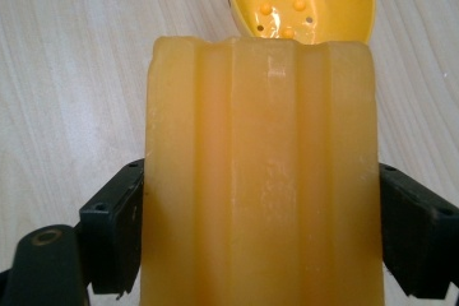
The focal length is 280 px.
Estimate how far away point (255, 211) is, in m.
0.073
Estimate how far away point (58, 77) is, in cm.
18.4
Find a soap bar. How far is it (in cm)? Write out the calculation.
Pixel: (262, 231)
Edges: (145, 171), (378, 171)
Span in pixels = 378 - 145 = 233 px
Physical span ~ 6.5 cm
Distance = focal length * physical span / span in pixels = 280 * 6.5 / 233 = 7.8 cm
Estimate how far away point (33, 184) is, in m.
0.172
